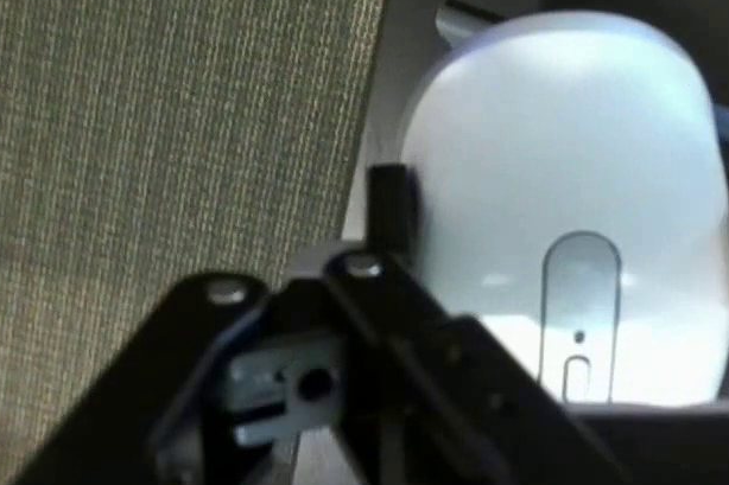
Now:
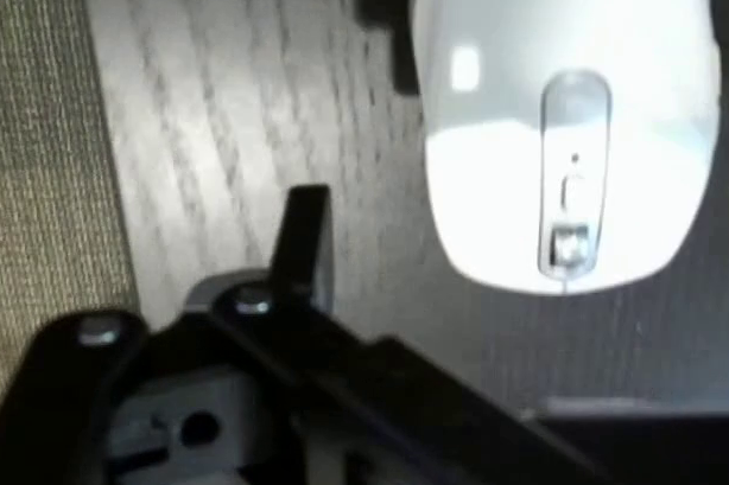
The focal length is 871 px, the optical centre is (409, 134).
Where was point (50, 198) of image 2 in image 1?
[97, 312]
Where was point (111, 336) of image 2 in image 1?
on the gripper
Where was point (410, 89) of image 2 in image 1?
hidden
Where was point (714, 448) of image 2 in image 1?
on the gripper
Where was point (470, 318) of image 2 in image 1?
out of view
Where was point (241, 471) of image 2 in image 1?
on the gripper
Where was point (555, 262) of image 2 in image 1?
out of view
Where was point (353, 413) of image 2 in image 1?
on the gripper
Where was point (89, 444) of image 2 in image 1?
on the gripper
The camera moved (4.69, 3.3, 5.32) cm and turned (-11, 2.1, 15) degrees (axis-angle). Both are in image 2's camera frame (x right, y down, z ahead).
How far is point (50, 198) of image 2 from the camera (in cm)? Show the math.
In image 1: (97, 312)
Lens distortion: small
Corrected for the turn = (97, 312) rotated by (11, -2.1, -15) degrees = (105, 222)
Shift in x = 105 - 50 = 55 px
Pixels from centre = 105 - 409 = -304 px
Depth = (focal length · move right - pixels from centre · move ahead) / shift = (871 · 4.69 - (-304) · 5.32) / 55 = (4084.99 - (-1617.28)) / 55 = 5702.27 / 55 = 103.7 cm
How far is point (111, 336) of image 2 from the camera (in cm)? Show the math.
In image 1: it moves with the camera, so can't triangulate
Depth ≈ 10.5 cm
